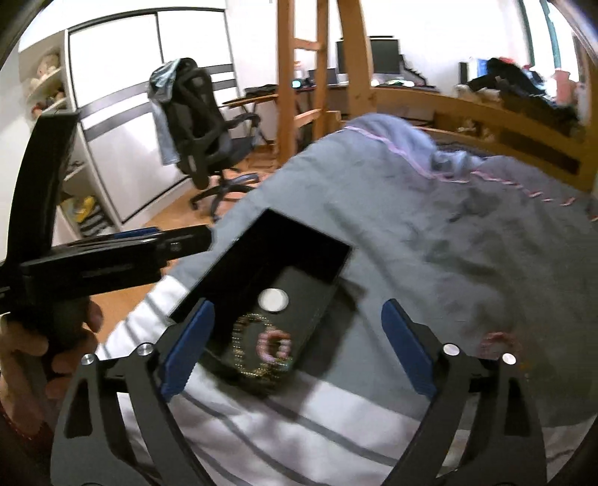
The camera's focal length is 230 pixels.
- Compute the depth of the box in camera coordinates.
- 0.261m.
